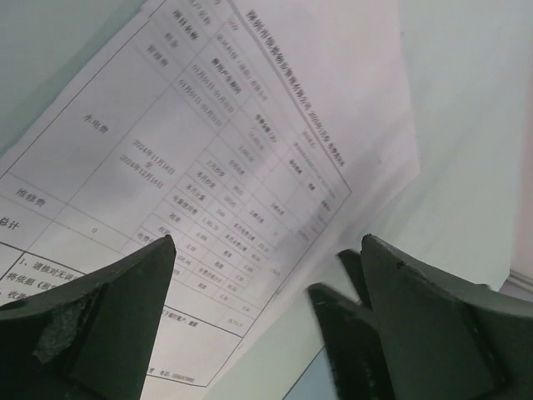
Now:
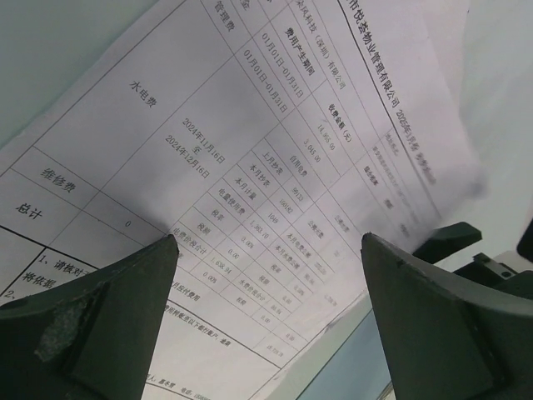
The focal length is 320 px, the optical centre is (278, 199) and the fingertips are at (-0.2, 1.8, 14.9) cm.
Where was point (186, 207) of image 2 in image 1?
[147, 214]
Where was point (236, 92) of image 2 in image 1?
[176, 114]
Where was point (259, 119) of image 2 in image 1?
[199, 134]
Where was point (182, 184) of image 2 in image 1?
[140, 194]
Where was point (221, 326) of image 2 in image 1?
[188, 310]
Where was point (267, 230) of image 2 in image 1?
[217, 223]
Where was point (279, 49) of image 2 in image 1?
[209, 76]
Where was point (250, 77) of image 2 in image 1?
[187, 101]
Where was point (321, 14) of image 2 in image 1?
[239, 44]
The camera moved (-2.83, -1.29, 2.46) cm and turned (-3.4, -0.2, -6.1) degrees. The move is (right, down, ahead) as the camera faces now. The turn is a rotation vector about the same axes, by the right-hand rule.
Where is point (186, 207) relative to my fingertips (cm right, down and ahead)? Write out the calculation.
Match in image 1: (147, 214)
Lens distortion: small, but the point shifts too little to triangulate reliably
Estimated depth ≈ 14.0 cm
Right of the camera = (x − centre x) × depth / focal length = (186 − 278) × 14.0 / 320 = -4.0 cm
Down from the camera = (y − centre y) × depth / focal length = (207 − 199) × 14.0 / 320 = 0.3 cm
Offset = (right, down, depth) − fingertips = (-4.0, 0.3, 14.0) − (-0.2, 1.8, 14.9) = (-3.8, -1.5, -0.9) cm
Between the fingers? maybe
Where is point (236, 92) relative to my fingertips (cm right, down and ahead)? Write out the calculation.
Match in image 1: (176, 114)
Lens distortion: small
With the camera's turn undone = (176, 114) rotated by (3.4, 0.2, 6.1) degrees = (186, 83)
Parallax in x = 186 − 236 = -50 px
Pixels from centre = 186 − 278 = -92 px
Depth = (focal length × move right − pixels from centre × move ahead) / parallax = (320 × (-2.83) − (-92) × 2.46) / (-50) = (-905.6 − (-226.32)) / (-50) = -679.28 / (-50) = 13.6 cm
Right of the camera = (x − centre x) × depth / focal length = (236 − 278) × 13.6 / 320 = -1.8 cm
Down from the camera = (y − centre y) × depth / focal length = (92 − 199) × 13.6 / 320 = -4.5 cm
Offset = (right, down, depth) − fingertips = (-1.8, -4.5, 13.6) − (-0.2, 1.8, 14.9) = (-1.6, -6.3, -1.3) cm
Between the fingers? no
